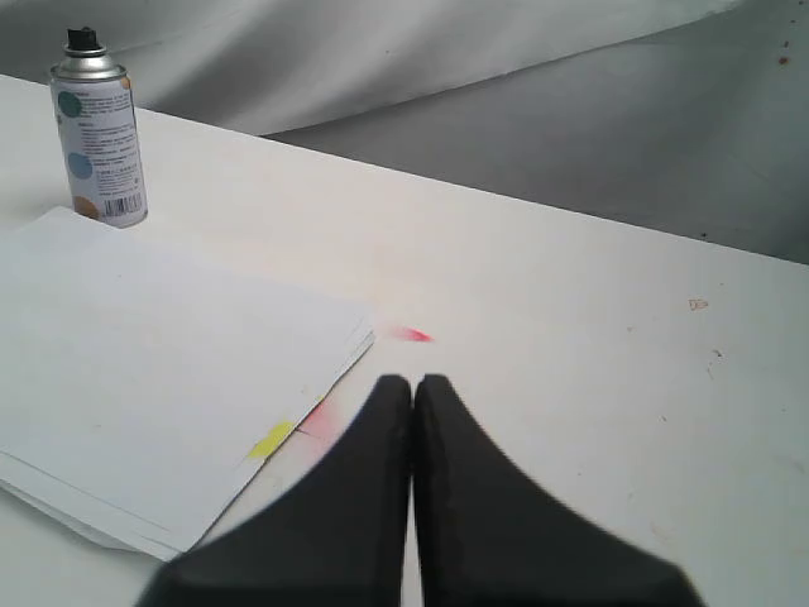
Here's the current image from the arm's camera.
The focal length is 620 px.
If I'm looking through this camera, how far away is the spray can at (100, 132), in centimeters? Estimated at 55.5 cm.
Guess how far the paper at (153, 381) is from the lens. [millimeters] 399 mm from the camera.
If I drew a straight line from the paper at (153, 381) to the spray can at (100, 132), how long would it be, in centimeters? Estimated: 27.2 cm.
